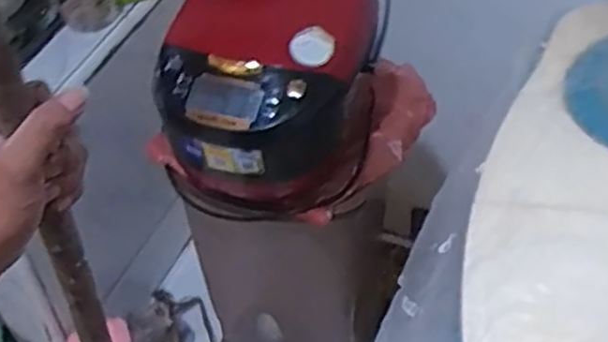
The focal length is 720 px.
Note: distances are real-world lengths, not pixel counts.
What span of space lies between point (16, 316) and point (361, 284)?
656mm

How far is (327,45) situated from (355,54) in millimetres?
46

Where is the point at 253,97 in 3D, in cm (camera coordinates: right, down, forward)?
(-5.8, -8.5, 82.3)

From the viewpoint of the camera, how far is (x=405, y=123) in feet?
3.550

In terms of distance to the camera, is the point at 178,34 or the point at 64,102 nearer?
the point at 64,102

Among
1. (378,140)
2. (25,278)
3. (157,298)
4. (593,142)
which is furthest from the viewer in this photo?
(157,298)

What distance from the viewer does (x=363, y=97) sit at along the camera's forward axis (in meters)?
1.036

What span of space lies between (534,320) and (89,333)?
1.271 feet

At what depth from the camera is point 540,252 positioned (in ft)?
2.342

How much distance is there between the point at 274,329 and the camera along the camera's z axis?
122.1 centimetres

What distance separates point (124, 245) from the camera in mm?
1502

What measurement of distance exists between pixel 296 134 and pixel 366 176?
0.199m

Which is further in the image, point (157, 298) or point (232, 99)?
point (157, 298)

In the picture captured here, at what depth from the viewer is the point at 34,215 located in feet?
1.356

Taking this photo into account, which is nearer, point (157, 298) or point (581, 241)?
point (581, 241)

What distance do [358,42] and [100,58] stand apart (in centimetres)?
55.2

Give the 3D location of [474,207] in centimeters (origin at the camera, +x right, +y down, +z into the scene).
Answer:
(18.3, 3.8, 78.1)

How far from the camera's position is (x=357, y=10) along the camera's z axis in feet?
3.052

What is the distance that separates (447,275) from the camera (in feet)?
2.425

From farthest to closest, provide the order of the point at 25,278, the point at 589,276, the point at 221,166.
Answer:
the point at 25,278
the point at 221,166
the point at 589,276

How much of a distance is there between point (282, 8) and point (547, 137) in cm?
38.3

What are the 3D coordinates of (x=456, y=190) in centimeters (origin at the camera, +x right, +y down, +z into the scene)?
(17.4, 2.2, 82.5)

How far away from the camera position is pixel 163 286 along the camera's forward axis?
5.589 ft
